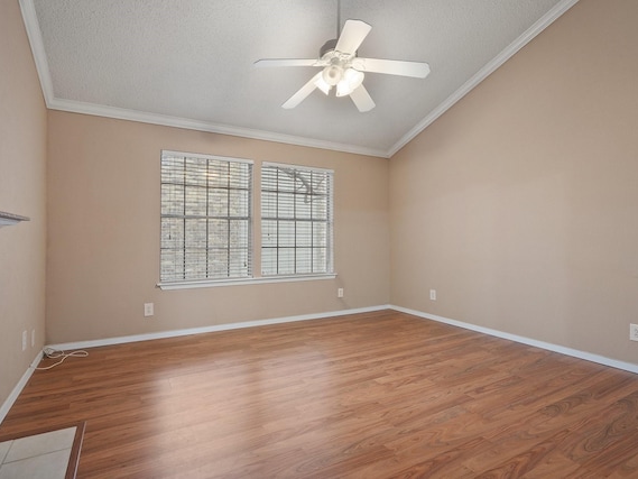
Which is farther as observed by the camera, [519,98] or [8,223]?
[519,98]

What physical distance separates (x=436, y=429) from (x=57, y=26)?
3.72 meters

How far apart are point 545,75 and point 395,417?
3.43m

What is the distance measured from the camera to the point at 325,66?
224cm

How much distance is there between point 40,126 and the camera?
8.83 ft

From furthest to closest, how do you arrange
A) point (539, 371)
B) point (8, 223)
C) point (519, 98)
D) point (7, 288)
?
point (519, 98) → point (539, 371) → point (7, 288) → point (8, 223)

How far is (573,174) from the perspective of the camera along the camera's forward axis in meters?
3.11

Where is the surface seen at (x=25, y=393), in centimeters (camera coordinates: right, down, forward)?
(-201, 105, 217)

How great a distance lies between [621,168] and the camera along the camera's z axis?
9.24 feet

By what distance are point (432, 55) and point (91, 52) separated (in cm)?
311

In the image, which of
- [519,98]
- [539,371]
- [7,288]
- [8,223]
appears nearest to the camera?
[8,223]

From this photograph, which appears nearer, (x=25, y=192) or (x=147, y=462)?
(x=147, y=462)

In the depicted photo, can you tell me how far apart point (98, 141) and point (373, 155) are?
350cm

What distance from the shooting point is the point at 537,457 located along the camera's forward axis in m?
1.65

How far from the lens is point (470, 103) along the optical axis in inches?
156

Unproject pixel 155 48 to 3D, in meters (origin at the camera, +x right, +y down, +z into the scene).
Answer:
(-1.37, -1.59, 2.69)

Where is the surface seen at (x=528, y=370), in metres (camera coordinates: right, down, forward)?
(1.68, 1.06, 2.74)

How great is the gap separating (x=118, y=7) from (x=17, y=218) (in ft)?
5.95

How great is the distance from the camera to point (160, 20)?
248cm

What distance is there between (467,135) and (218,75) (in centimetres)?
288

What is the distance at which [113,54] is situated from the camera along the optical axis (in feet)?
8.74

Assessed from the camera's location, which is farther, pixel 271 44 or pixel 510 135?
pixel 510 135

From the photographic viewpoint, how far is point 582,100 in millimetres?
3053
